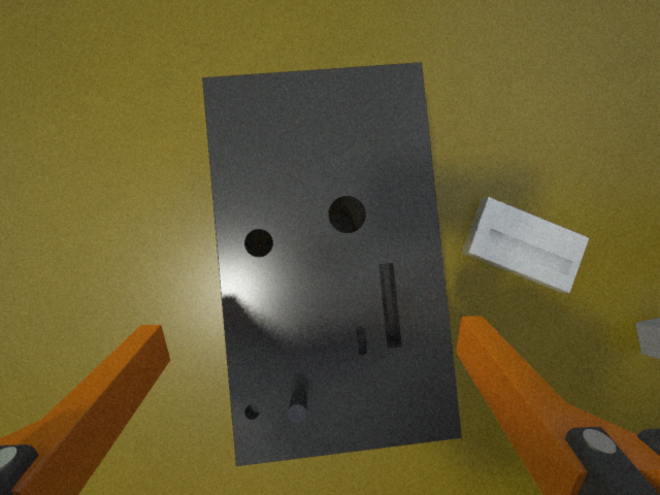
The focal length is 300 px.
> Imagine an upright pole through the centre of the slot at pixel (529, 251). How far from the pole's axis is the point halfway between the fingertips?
13.9 cm.
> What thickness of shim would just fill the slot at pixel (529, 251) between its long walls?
1.0 cm.
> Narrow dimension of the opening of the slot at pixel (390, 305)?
0.7 cm.
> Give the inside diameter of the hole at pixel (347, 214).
1.8 cm.
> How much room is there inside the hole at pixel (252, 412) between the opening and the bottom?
0.6 cm.
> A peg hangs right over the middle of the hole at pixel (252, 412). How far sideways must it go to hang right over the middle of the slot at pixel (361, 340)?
5.9 cm.
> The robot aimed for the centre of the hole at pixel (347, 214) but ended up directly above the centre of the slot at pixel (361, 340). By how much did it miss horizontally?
5.9 cm.
